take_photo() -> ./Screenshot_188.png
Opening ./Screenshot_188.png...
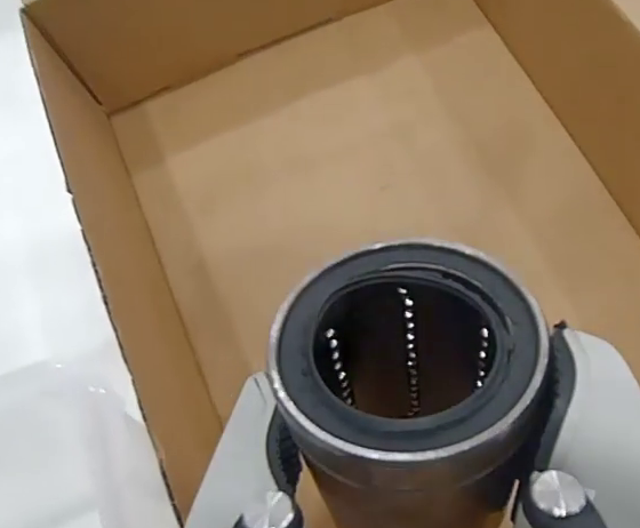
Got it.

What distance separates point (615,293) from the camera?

219mm.

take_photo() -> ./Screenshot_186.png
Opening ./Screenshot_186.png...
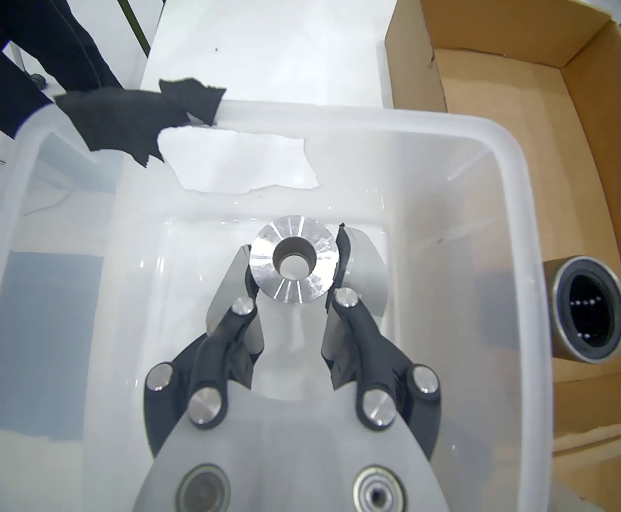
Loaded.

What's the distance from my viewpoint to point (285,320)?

162mm from the camera.

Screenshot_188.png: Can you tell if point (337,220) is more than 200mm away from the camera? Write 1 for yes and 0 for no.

1

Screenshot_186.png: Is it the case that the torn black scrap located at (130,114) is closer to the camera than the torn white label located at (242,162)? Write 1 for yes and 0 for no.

1

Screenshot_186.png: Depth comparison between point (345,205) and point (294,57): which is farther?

Point (294,57) is further.

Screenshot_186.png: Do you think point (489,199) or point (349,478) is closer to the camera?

That's point (349,478).

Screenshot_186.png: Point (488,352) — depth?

Approximately 81mm.

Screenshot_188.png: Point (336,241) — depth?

The camera is 259mm from point (336,241).

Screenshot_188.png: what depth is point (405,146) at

Approximately 275mm.

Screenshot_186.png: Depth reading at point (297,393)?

I'd say 152mm.

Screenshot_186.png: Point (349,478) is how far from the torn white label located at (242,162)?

About 115mm, straight-line.

